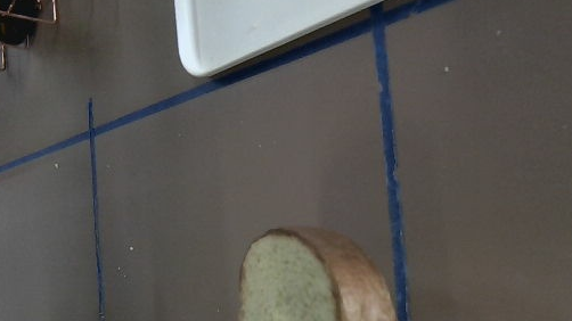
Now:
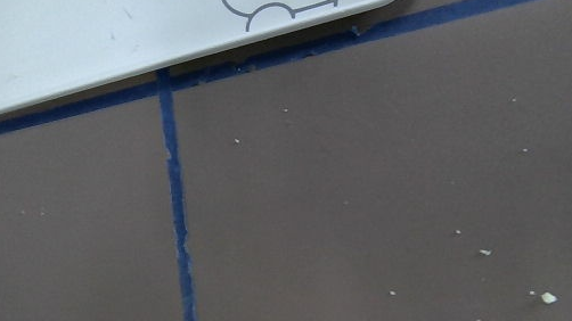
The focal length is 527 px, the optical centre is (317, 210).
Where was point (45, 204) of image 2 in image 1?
[277, 139]
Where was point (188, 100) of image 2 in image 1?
[399, 33]
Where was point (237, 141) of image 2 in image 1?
[446, 70]
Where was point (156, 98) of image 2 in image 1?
[370, 34]
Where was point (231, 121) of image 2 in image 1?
[441, 50]
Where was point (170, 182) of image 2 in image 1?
[381, 114]
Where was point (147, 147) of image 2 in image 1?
[361, 82]
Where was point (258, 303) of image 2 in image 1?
[462, 230]
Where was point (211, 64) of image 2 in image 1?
out of view
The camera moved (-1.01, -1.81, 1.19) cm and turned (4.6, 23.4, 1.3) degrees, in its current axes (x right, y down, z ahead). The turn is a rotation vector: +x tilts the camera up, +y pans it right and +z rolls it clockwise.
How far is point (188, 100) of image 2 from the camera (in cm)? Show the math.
In image 1: (399, 33)
Lens distortion: small
Without the rotation = (399, 33) rotated by (-4.6, -23.4, -1.3) degrees = (177, 77)
Parallax in y = 77 - 100 = -23 px
Pixels from centre = 77 - 210 = -133 px
Depth = (focal length × move down - pixels from centre × move ahead) / parallax = (527 × (-1.81) - (-133) × 1.19) / (-23) = (-953.87 - (-158.27)) / (-23) = -795.6 / (-23) = 34.6 cm
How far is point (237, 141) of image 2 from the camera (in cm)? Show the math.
In image 1: (446, 70)
Lens distortion: small
Without the rotation = (446, 70) rotated by (-4.6, -23.4, -1.3) degrees = (224, 116)
Parallax in y = 116 - 141 = -25 px
Pixels from centre = 116 - 210 = -94 px
Depth = (focal length × move down - pixels from centre × move ahead) / parallax = (527 × (-1.81) - (-94) × 1.19) / (-25) = (-953.87 - (-111.86)) / (-25) = -842.01 / (-25) = 33.7 cm
